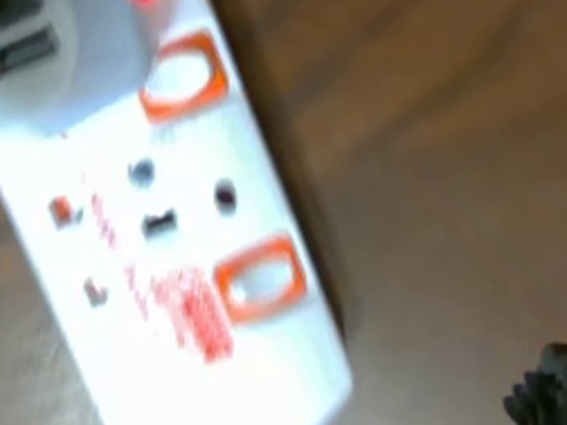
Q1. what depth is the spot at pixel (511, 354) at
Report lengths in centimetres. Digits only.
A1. 21.5

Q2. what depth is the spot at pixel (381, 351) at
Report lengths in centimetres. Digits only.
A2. 21.4

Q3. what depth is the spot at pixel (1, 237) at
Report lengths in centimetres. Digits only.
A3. 20.1

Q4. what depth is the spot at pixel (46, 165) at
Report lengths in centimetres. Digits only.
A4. 17.1

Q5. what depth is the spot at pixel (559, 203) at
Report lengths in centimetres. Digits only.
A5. 20.4

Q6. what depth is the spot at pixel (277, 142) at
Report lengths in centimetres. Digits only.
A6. 19.7

